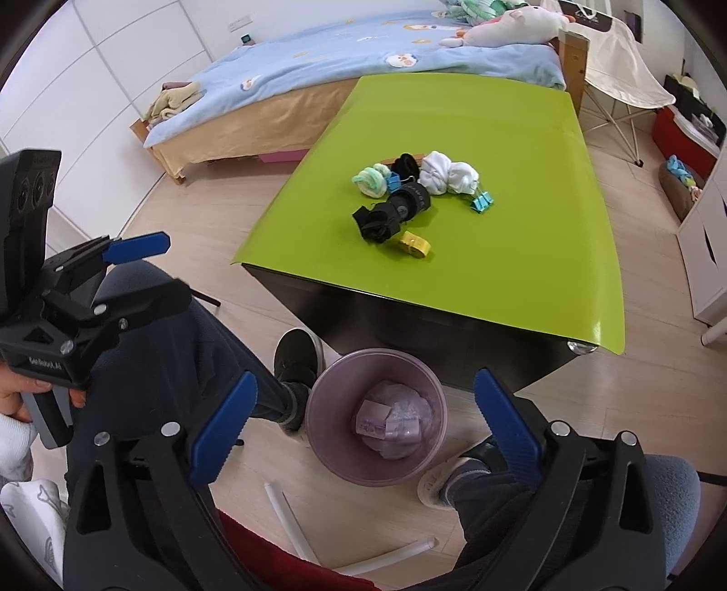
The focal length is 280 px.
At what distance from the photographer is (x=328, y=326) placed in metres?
0.442

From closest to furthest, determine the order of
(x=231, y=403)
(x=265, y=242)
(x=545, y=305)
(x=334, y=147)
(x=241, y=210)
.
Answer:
(x=231, y=403), (x=545, y=305), (x=265, y=242), (x=334, y=147), (x=241, y=210)

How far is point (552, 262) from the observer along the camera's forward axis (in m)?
0.231

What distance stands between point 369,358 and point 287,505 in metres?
0.437

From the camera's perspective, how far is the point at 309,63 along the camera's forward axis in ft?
2.026

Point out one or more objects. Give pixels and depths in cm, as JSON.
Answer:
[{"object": "pink card", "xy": [374, 421], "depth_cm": 51.5}, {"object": "bin", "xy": [318, 432], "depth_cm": 40.0}]

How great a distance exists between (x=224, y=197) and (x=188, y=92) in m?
0.656

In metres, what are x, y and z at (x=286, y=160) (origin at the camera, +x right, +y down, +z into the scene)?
(-0.341, -0.592, 1.102)

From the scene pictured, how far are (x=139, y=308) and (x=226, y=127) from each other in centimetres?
110.2

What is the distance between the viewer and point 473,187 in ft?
0.872

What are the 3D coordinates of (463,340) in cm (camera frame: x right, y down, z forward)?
(10.7, 4.9, 28.2)

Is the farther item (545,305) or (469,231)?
(469,231)

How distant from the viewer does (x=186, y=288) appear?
120mm

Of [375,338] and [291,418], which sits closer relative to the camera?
[375,338]

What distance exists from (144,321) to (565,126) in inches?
23.41

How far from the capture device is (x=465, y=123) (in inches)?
14.23

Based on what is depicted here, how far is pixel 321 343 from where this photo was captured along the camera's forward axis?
0.679m

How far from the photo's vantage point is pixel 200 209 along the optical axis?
3.804 ft
